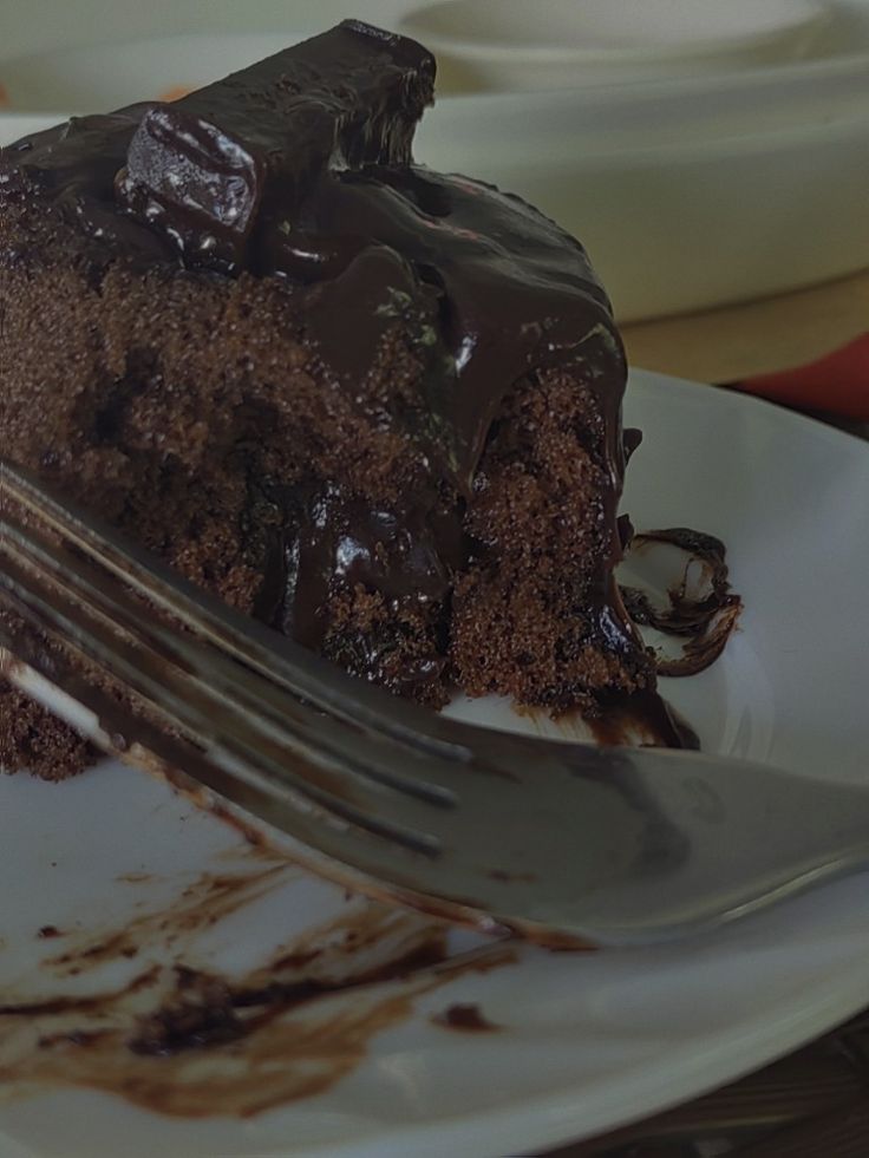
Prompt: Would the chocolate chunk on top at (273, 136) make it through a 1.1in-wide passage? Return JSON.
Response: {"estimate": true}

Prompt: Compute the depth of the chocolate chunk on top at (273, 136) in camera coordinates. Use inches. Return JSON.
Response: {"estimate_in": 7.3}

